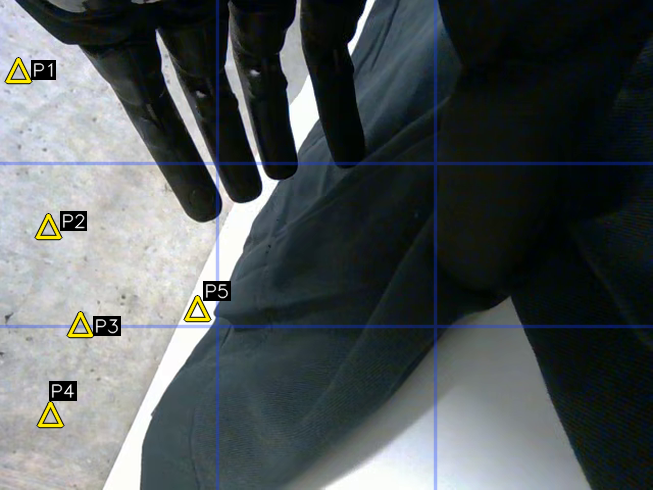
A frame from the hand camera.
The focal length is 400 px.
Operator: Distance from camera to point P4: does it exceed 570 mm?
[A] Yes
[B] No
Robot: [B] No
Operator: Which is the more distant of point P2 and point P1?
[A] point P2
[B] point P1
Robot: [B] point P1
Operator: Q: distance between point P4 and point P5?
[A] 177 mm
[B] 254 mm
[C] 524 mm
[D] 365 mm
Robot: [A] 177 mm
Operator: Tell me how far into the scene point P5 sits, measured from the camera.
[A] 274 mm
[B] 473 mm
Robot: [B] 473 mm
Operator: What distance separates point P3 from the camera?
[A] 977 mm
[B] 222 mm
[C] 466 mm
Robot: [C] 466 mm
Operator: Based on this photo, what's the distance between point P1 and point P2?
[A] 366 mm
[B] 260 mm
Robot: [B] 260 mm
